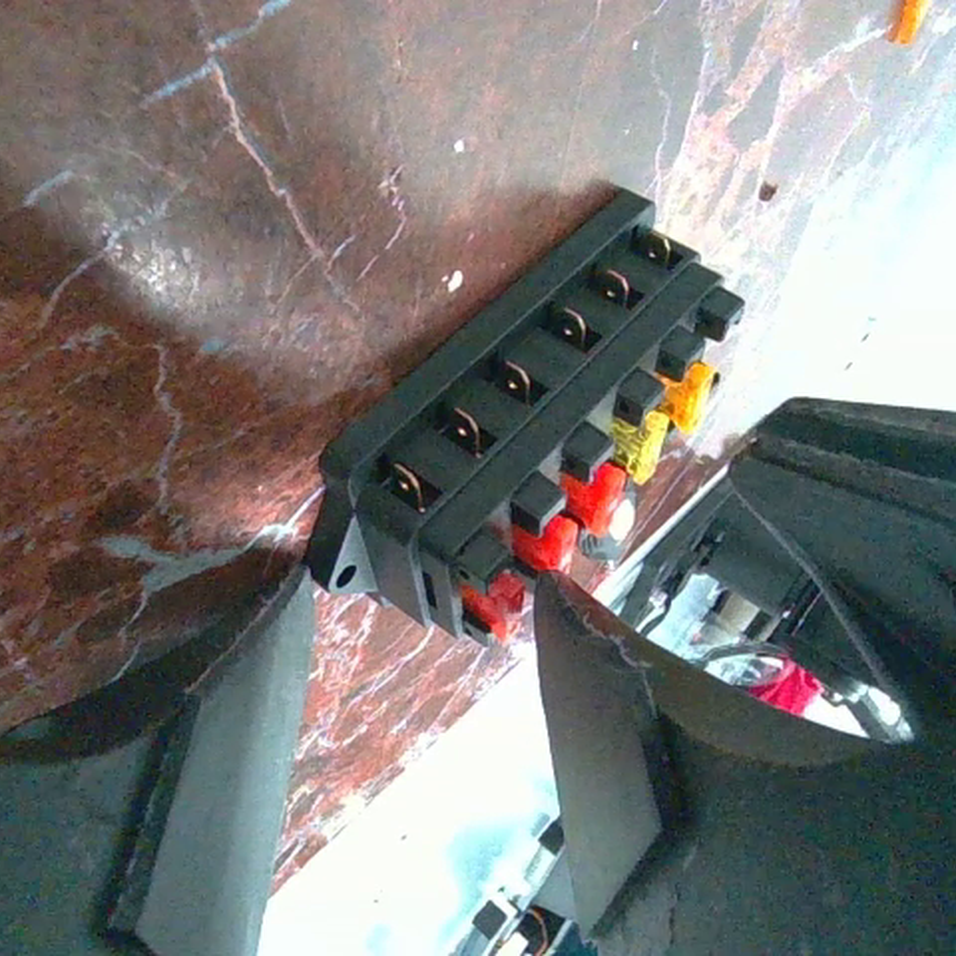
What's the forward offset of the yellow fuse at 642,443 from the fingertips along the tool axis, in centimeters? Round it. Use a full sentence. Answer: Moving straight along its axis, the tool tip reaches the level of the yellow fuse at 642,443 after 2 cm.
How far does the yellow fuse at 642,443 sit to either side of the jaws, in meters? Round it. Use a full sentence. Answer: Lining my fingers up with the yellow fuse at 642,443 takes a sideways move of 0.05 m to the right.
